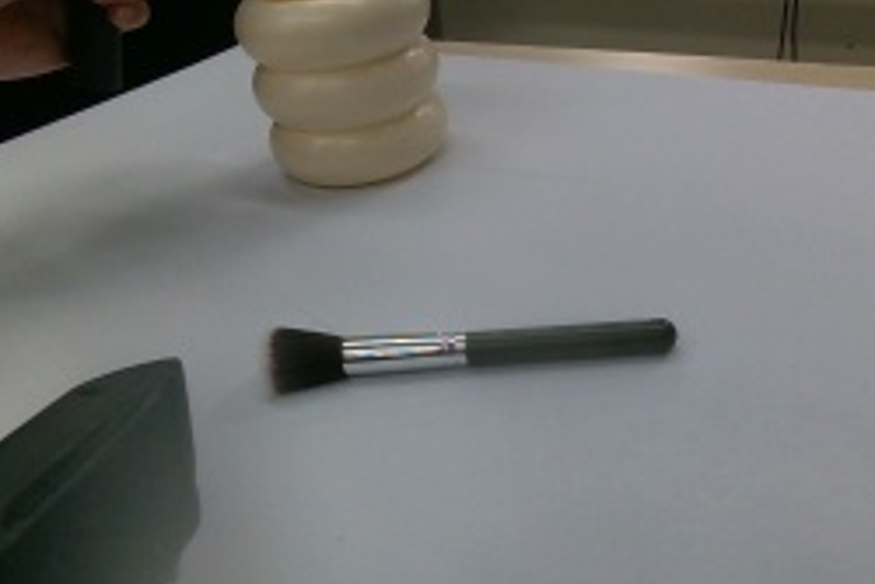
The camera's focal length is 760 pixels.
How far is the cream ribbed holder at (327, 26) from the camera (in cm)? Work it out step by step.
Real span ≈ 9.5 cm
Edges: (253, 87), (434, 64)
Apparent span = sqrt((434 - 253)^2 + (87 - 64)^2) = 182 px
Depth = focal length * real span / apparent span = 760 * 9.5 / 182 = 39.7 cm
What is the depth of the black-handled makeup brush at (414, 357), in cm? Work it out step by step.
Real span ≈ 14.3 cm
Edges: (271, 362), (666, 350)
Apparent span = sqrt((666 - 271)^2 + (362 - 350)^2) = 395 px
Depth = focal length * real span / apparent span = 760 * 14.3 / 395 = 27.5 cm
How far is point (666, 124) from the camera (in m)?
0.43
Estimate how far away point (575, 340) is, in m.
0.27
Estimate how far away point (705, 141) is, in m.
0.41
